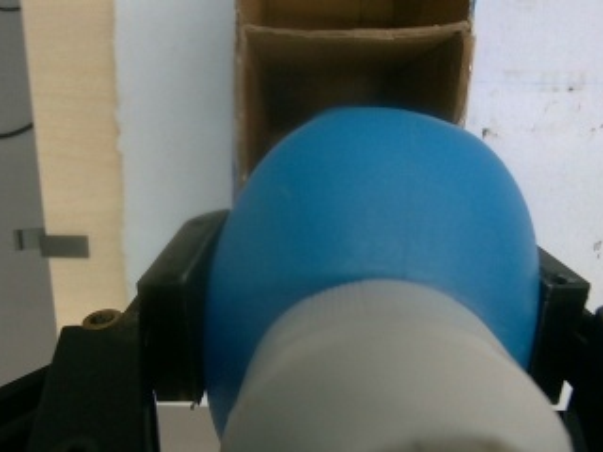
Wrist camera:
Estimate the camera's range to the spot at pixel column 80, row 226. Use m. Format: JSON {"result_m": 0.377}
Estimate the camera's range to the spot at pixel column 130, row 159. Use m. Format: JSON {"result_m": 0.352}
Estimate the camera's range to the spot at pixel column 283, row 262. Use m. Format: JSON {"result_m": 0.072}
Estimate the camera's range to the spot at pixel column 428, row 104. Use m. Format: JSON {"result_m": 0.218}
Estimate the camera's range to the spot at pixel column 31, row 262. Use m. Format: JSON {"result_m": 1.059}
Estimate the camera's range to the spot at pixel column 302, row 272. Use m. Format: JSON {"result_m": 0.070}
